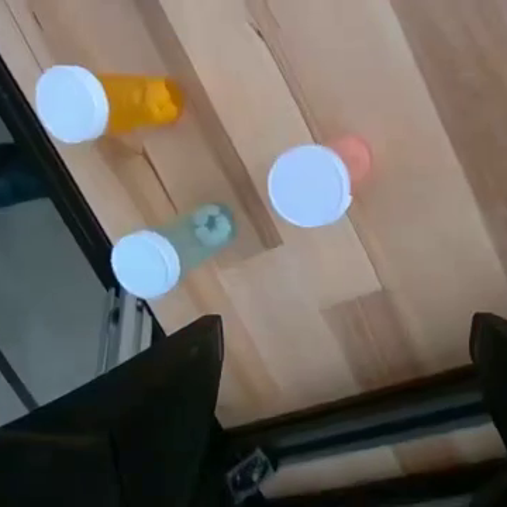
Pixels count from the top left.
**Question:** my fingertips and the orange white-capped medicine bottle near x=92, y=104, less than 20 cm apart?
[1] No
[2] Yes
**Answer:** 2

